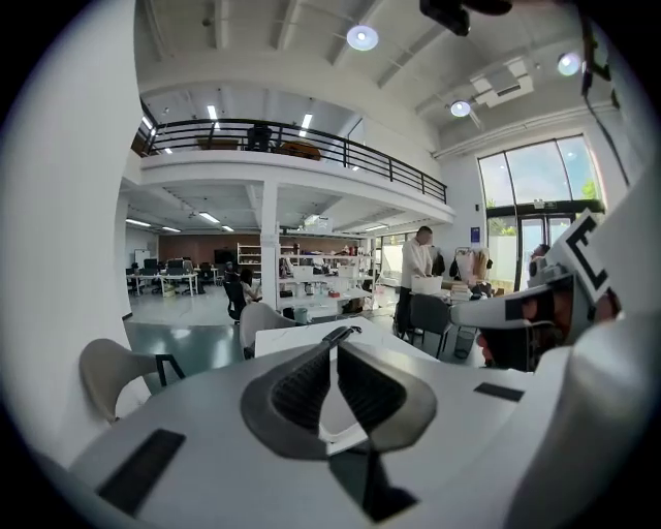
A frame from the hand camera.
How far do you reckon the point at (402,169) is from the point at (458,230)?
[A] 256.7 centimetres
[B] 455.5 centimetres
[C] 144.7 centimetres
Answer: A
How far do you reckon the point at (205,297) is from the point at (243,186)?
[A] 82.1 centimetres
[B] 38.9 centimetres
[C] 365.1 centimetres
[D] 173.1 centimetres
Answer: C
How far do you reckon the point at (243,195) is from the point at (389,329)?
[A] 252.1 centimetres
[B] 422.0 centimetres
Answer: B
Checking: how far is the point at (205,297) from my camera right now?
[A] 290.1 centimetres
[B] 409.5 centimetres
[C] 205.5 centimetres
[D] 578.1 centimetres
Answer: B
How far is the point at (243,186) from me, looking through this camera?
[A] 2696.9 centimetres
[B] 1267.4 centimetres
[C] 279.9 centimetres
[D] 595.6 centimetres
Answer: C
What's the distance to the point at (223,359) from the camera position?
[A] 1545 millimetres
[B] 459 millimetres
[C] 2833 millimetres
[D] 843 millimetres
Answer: A
